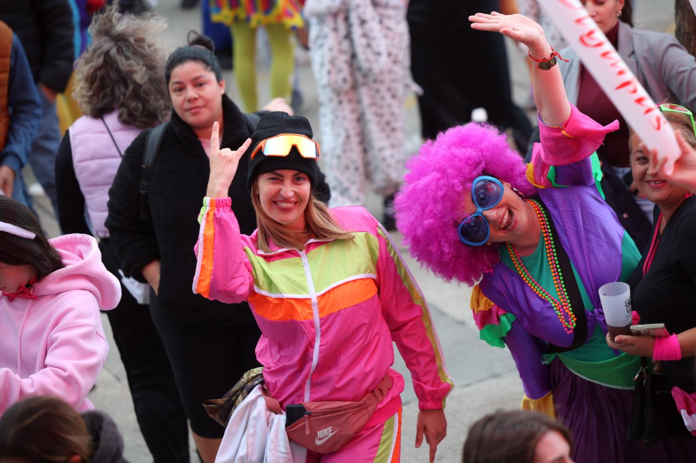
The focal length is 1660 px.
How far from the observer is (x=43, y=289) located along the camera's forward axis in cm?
552

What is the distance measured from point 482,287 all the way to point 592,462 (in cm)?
76

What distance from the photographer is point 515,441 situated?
4230mm

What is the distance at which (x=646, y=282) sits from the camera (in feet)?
18.1

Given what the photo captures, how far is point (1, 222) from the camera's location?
17.4 ft

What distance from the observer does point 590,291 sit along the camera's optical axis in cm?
589

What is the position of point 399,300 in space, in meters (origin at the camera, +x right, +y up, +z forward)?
(0.19, -0.26, 6.15)

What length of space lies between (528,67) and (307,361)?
1119 centimetres

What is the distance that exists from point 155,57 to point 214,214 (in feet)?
8.98

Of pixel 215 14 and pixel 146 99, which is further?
pixel 215 14

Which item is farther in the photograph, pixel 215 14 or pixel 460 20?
pixel 215 14

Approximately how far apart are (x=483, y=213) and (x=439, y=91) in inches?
321

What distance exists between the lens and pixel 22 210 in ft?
18.0

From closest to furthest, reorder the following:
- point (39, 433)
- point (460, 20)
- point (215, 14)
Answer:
point (39, 433)
point (460, 20)
point (215, 14)

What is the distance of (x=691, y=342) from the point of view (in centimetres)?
535

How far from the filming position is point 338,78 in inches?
496

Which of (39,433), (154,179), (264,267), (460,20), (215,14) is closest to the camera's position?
(39,433)

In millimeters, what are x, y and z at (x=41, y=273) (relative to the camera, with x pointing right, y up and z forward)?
(-1019, -141, 5520)

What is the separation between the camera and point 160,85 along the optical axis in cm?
826

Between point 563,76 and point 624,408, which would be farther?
point 563,76

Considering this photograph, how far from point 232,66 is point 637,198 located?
43.0 ft

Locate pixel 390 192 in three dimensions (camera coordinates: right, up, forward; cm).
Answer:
(34, 32, 1334)

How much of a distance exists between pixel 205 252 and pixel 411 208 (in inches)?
35.8
